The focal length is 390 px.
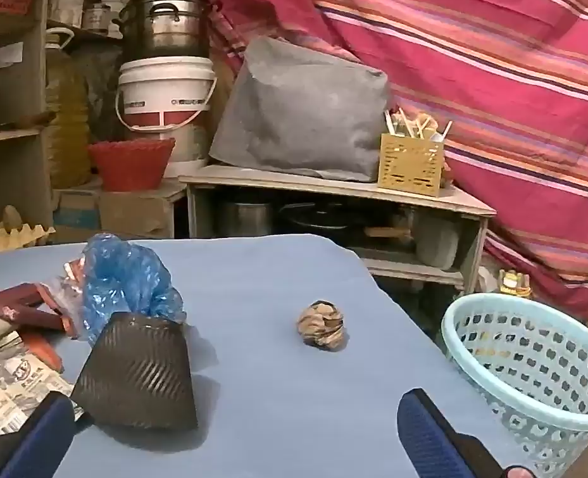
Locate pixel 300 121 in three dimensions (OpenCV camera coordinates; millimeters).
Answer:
(24, -298, 961)

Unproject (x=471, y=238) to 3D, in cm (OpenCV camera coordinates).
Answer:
(44.6, -1.2, 90.6)

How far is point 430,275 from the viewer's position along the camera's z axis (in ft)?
3.156

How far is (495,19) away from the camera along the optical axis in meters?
1.033

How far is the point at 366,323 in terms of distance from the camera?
41.1cm

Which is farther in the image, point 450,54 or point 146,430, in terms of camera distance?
point 450,54

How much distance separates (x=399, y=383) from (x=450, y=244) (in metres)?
0.720

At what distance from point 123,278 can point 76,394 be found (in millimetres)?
101

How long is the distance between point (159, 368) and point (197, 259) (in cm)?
33.2

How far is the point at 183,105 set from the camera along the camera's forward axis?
1.066 metres

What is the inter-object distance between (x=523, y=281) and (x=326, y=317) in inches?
48.68

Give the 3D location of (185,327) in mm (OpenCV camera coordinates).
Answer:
(-110, 90, 379)

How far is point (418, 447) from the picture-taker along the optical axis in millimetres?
89

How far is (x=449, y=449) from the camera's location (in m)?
0.075

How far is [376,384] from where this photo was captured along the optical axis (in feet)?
1.016

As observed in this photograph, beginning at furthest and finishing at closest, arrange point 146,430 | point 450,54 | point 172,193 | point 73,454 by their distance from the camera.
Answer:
point 450,54, point 172,193, point 146,430, point 73,454

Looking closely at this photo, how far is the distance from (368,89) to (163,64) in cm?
57.0

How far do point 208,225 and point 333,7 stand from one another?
0.814 metres

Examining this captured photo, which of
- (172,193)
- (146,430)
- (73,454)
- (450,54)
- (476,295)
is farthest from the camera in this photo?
(450,54)

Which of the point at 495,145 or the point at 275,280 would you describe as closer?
the point at 275,280

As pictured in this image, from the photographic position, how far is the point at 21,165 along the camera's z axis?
0.820 metres

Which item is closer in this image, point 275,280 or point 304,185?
point 275,280

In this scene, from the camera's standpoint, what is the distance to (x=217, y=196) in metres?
1.060
